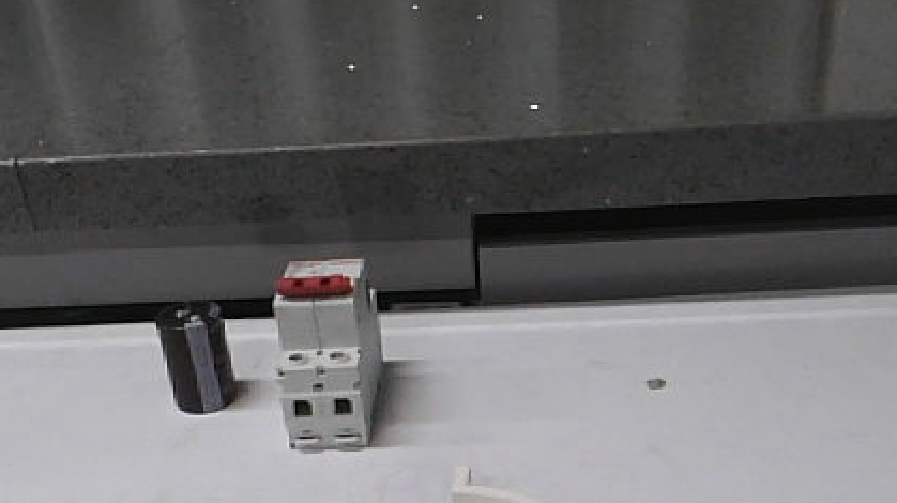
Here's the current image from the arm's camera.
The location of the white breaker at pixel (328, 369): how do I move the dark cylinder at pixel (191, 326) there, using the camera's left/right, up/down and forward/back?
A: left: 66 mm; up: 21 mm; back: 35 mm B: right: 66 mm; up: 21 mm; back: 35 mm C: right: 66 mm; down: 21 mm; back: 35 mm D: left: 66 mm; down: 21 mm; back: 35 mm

C: right: 66 mm; down: 21 mm; back: 35 mm

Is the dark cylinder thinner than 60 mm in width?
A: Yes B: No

A: Yes

